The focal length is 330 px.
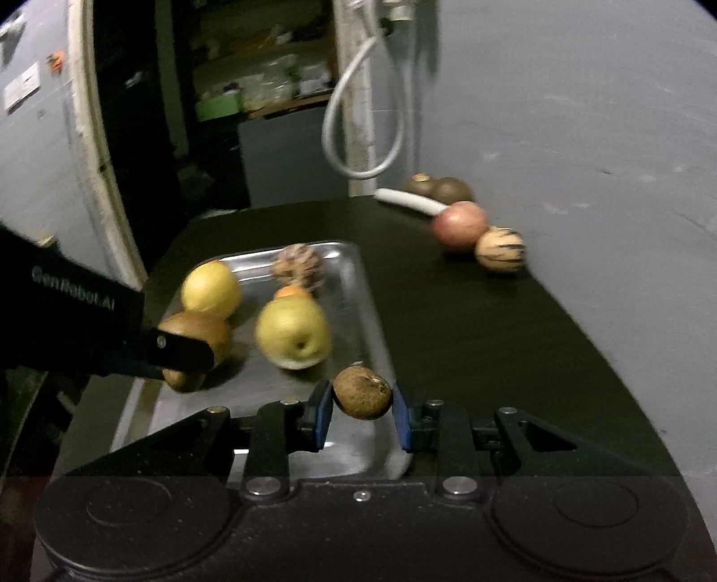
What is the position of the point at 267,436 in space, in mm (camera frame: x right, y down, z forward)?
(-23, 31, 77)

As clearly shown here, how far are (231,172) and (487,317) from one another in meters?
1.608

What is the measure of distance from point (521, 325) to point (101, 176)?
40.21 inches

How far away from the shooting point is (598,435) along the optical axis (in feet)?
0.593

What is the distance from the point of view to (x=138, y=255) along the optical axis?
879 mm

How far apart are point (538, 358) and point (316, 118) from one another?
41.90 inches

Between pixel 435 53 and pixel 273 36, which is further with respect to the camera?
pixel 273 36

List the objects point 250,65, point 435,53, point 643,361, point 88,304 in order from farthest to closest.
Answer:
point 250,65 > point 435,53 > point 643,361 > point 88,304

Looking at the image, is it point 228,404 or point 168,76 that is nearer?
point 228,404

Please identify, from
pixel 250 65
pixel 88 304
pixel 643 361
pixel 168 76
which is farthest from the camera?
pixel 250 65

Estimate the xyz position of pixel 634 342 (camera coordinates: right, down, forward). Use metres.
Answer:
(0.219, 0.027, 0.203)

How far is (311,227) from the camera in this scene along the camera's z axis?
0.472 meters

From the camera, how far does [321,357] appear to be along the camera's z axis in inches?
9.10

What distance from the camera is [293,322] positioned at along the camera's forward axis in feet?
0.715

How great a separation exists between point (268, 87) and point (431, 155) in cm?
156.3

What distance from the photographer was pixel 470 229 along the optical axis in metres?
0.340

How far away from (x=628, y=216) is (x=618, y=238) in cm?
2.3

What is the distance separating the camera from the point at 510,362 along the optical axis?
246 mm

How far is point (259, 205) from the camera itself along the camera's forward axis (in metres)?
1.166

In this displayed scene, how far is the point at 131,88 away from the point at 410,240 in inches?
46.63

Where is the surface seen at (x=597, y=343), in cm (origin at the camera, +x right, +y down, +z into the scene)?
(21.5, 3.1, 25.1)

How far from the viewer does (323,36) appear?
145.9cm

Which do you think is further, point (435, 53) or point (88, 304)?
point (435, 53)
